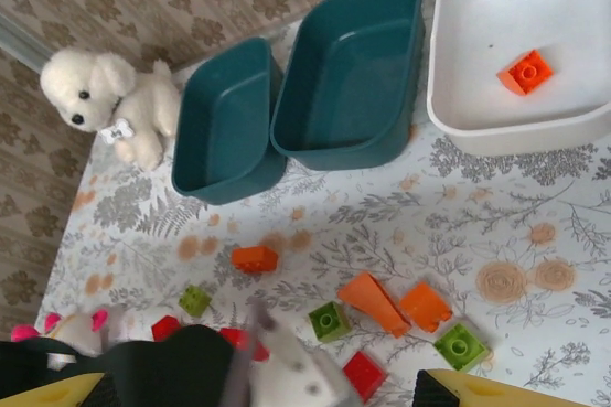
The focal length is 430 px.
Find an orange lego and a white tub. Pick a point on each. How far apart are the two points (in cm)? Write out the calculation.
Orange lego: pixel (528, 72), depth ≈ 42.3 cm
White tub: pixel (499, 11), depth ≈ 48.4 cm
Offset in the image plane ≈ 9.2 cm
Depth offset = 48.4 − 42.3 = 6.1 cm
Distance = √(offset in the image plane² + depth offset²) = √(9.2² + 6.1²) = 11.0 cm
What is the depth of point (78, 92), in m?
0.638
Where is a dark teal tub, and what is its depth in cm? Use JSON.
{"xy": [342, 116], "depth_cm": 55.7}
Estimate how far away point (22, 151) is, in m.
0.866
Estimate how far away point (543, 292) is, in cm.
36.2
